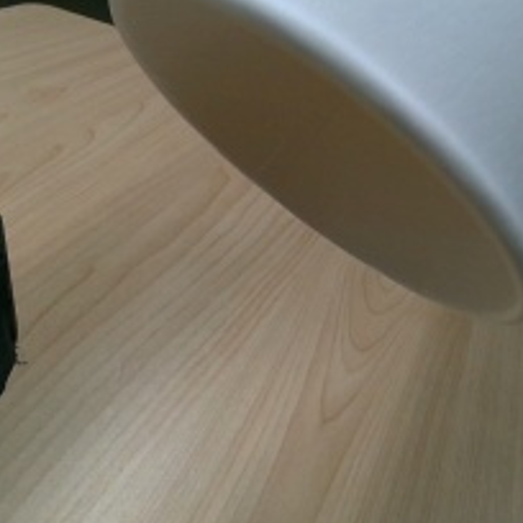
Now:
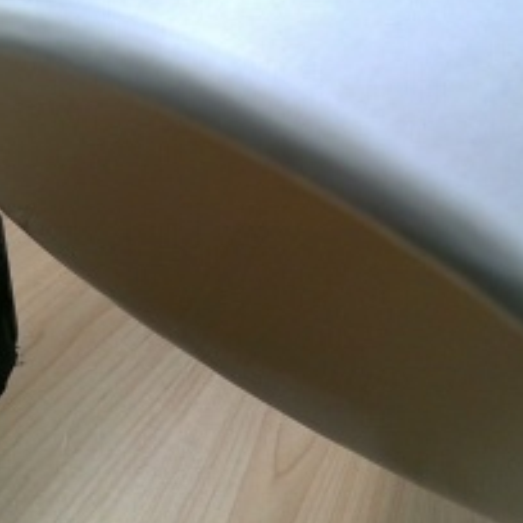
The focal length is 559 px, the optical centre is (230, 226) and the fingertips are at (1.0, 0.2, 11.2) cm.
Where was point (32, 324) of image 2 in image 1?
[76, 262]
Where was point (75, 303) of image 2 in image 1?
[125, 243]
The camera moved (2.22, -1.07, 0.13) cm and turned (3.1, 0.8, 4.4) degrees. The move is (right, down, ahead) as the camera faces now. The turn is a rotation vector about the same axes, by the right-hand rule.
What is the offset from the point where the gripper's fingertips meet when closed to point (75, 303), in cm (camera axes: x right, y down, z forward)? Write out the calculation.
Match in image 1: (125, 243)
Lens distortion: small
Corrected for the turn = (125, 243) rotated by (-3.1, -0.8, -4.4) degrees = (119, 282)
Shift in x = 119 - 75 = 44 px
Pixels from centre = 119 - 230 = -111 px
Depth = (focal length × move right - pixels from centre × move ahead) / shift = (559 × 2.22 - (-111) × 0.13) / 44 = (1240.98 - (-14.43)) / 44 = 1255.41 / 44 = 28.5 cm
Right of the camera = (x - centre x) × depth / focal length = (75 - 230) × 28.5 / 559 = -7.9 cm
Down from the camera = (y - centre y) × depth / focal length = (303 - 226) × 28.5 / 559 = 3.9 cm
Offset = (right, down, depth) - fingertips = (-7.9, 3.9, 28.5) - (1.0, 0.2, 11.2) = (-8.9, 3.7, 17.3) cm
Between the fingers? no
